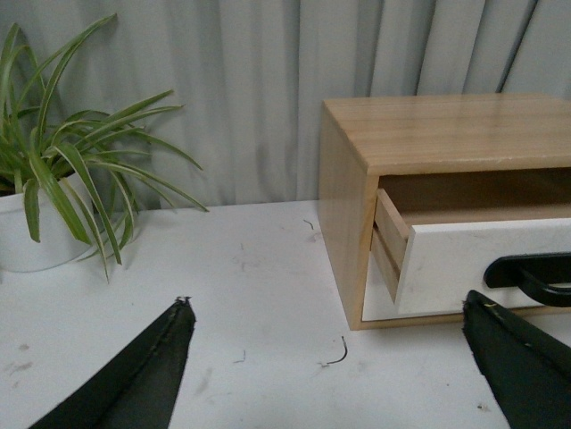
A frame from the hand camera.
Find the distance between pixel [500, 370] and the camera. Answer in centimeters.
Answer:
Looks like 8.5 centimeters.
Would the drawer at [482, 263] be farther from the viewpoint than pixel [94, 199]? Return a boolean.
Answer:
false
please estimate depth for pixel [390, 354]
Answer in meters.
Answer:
The camera is 0.388 meters from pixel [390, 354].
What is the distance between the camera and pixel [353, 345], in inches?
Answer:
The camera is 15.8 inches from pixel [353, 345].
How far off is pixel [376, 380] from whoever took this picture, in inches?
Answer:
That's 14.3 inches.
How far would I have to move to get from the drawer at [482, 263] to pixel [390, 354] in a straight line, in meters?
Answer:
Looks like 0.175 meters.
